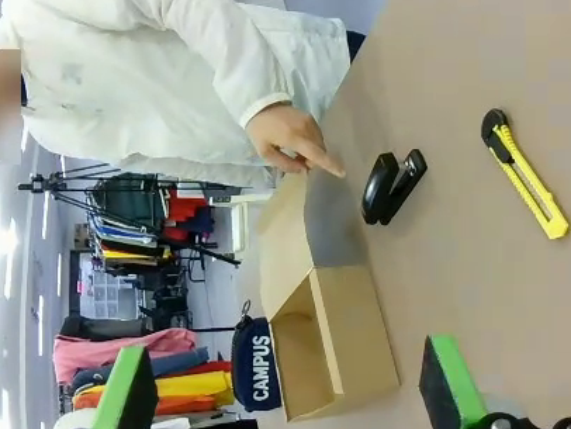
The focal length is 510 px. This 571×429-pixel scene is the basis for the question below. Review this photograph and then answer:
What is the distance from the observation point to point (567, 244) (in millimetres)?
389

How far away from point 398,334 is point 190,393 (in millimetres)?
1754

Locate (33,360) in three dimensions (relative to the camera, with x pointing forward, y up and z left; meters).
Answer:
(6.537, -2.134, 3.646)

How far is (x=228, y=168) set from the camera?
102.5 centimetres

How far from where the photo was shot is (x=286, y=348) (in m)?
0.866

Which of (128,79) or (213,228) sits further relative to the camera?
(213,228)

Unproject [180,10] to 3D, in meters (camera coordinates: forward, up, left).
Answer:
(0.741, 0.319, 0.164)

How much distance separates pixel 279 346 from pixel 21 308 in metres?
6.877

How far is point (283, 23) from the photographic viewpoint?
0.918 m

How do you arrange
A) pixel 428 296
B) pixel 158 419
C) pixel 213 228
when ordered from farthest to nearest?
pixel 213 228 > pixel 158 419 > pixel 428 296

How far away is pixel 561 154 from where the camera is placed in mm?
394

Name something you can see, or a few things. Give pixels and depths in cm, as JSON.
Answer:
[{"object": "stapler", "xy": [391, 186], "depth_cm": 60.4}]

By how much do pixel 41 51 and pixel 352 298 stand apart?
66.8 centimetres

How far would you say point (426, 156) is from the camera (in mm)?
589

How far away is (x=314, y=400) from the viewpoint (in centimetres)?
83.0

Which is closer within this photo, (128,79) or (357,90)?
(357,90)

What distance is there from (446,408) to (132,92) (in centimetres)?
85.3

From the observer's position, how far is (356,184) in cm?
75.6
